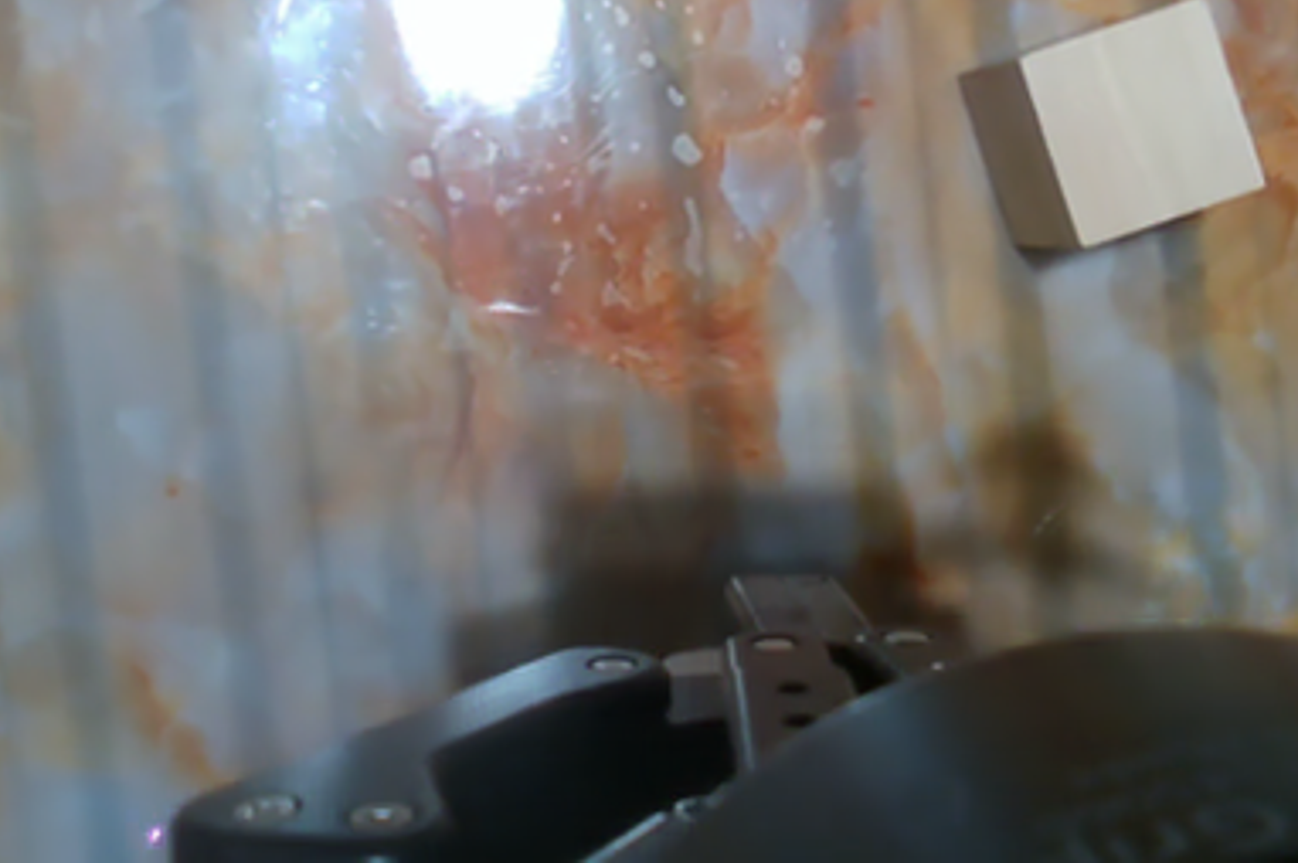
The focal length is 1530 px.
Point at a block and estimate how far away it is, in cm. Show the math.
Pixel: (1112, 137)
Edges: (988, 173), (1233, 92)
Size in the image = √((1233 − 988)² + (173 − 92)²) = 258 px
True size ≈ 6.4 cm
Distance from the camera = focal length × true size ÷ size in the image = 1530 × 6.4 ÷ 258 = 38.0 cm
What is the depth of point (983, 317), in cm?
43.0
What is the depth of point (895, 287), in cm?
43.0
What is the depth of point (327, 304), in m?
0.427
